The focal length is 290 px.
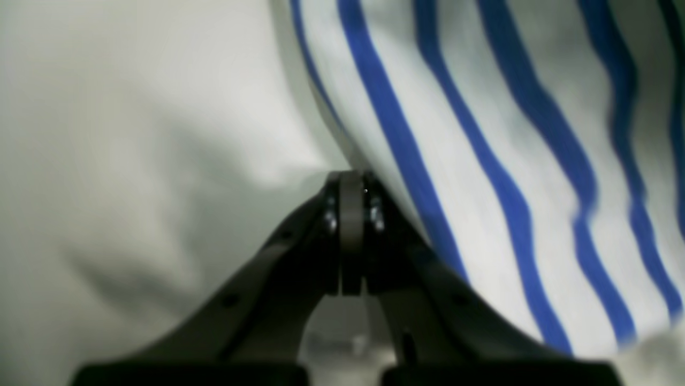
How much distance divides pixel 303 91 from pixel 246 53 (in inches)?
1.05

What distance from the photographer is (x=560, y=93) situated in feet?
0.388

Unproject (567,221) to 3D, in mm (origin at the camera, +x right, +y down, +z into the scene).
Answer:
(92, 11, 122)

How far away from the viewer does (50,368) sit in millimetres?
173

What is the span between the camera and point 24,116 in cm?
15.1

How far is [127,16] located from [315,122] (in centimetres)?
9.4

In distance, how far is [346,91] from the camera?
4.44 inches

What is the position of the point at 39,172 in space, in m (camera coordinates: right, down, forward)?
(-0.166, -0.012, 0.153)

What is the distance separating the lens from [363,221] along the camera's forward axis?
0.306 feet

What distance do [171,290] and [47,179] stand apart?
9.4cm

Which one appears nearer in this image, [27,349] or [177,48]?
[177,48]

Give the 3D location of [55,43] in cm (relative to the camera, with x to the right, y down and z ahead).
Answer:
(-14.2, -7.4, 13.8)

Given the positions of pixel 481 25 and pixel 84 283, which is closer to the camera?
pixel 481 25

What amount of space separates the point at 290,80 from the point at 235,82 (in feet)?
0.075

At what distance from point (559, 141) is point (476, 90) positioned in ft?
0.135

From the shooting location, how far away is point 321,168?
0.127 m

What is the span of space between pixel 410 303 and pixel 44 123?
0.198 meters

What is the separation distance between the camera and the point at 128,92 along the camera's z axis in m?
0.130

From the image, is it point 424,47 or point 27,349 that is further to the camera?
point 27,349

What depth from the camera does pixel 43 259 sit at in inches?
6.38

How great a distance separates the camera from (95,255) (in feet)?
0.490
